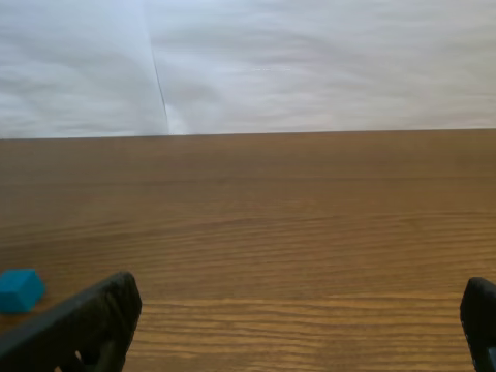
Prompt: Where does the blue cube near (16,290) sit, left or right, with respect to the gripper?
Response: Left

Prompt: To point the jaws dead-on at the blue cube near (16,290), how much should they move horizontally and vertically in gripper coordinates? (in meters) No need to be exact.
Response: Left by 0.25 m; down by 0.14 m

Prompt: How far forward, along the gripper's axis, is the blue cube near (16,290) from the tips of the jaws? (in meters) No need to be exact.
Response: ~0.14 m

